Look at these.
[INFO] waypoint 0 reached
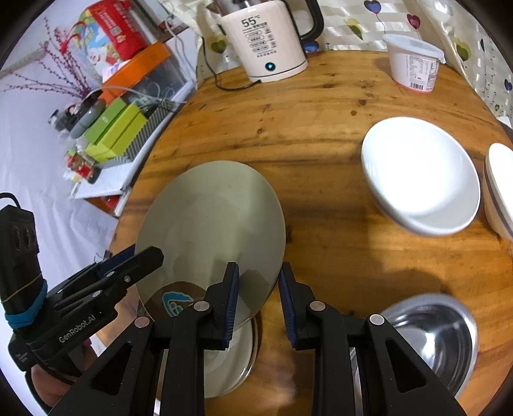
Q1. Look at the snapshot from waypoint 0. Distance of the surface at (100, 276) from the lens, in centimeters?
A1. 14.2 centimetres

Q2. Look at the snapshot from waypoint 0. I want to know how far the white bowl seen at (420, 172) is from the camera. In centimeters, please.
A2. 13.2 centimetres

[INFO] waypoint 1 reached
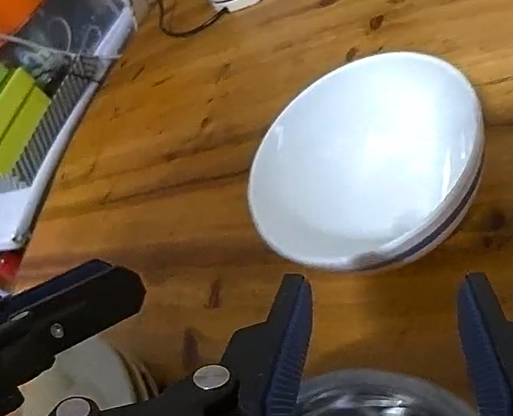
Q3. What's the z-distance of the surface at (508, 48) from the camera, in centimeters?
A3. 24.8 centimetres

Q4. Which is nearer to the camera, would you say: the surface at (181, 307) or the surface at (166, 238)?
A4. the surface at (181, 307)

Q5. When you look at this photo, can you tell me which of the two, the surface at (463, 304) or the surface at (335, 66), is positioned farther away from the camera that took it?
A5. the surface at (335, 66)

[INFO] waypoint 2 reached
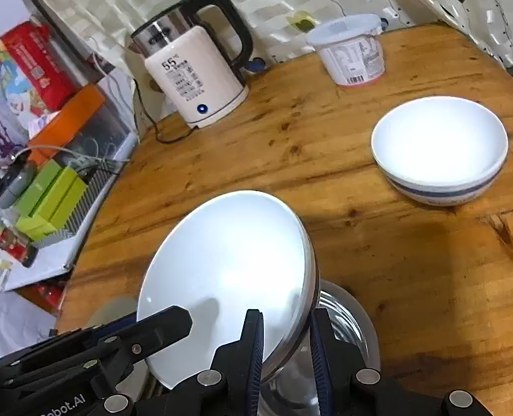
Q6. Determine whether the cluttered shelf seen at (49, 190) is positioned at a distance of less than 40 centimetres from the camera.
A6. nope

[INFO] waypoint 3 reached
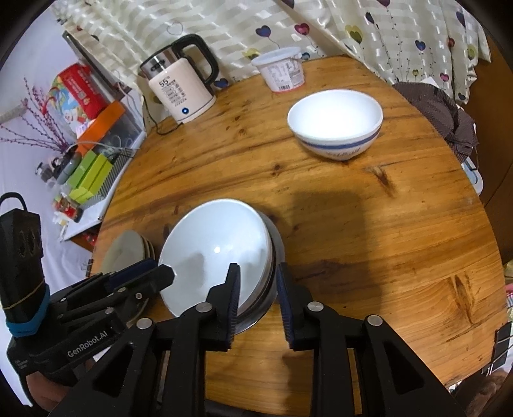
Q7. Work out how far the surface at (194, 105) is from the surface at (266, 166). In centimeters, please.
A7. 36.2 centimetres

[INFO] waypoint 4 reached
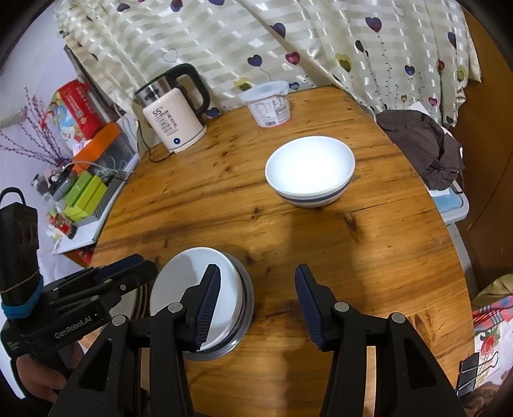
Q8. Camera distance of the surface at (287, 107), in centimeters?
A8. 39.9 centimetres

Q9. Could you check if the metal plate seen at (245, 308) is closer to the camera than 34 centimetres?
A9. yep

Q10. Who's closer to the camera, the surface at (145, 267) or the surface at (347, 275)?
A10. the surface at (145, 267)

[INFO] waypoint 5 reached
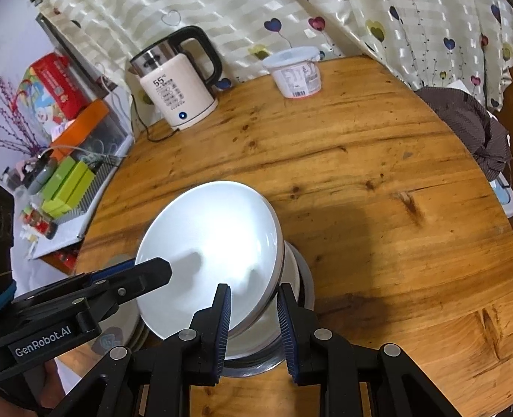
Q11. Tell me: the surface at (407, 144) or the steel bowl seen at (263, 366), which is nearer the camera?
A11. the steel bowl seen at (263, 366)

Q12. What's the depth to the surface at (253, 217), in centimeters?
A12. 15.4 centimetres

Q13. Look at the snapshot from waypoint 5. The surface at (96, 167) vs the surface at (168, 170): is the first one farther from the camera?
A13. yep

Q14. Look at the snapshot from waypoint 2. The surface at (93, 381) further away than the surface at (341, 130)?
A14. nope

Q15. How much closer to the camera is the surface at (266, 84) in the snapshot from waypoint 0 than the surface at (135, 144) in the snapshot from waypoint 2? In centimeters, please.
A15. 48.8 centimetres

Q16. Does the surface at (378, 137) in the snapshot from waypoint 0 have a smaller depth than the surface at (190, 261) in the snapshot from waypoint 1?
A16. yep

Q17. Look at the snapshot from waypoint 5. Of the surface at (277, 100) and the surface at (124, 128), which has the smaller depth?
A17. the surface at (277, 100)

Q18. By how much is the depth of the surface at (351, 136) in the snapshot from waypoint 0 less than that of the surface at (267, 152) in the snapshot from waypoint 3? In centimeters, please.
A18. 7.4 centimetres

